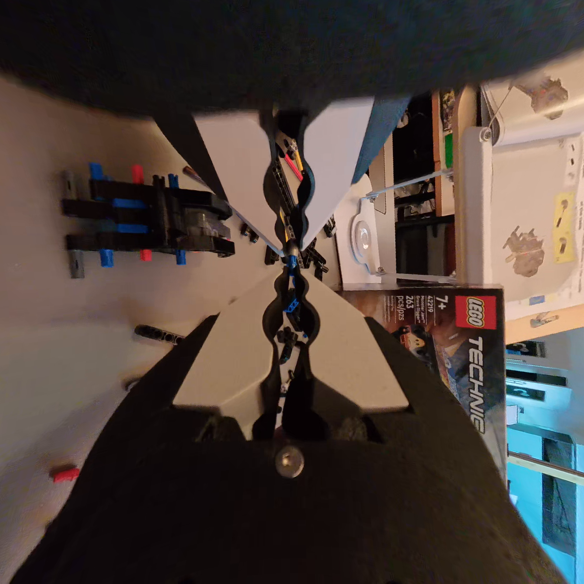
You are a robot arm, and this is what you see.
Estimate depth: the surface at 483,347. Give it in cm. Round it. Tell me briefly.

22 centimeters from the camera.

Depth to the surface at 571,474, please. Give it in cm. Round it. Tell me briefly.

It's roughly 448 centimeters from the lens.

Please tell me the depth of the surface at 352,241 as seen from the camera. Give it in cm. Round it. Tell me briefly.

It's roughly 40 centimeters from the lens.

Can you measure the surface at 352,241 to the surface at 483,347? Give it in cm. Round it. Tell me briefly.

It comes to 23 centimeters.

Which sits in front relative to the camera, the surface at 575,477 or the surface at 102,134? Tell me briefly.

I'd say the surface at 102,134.

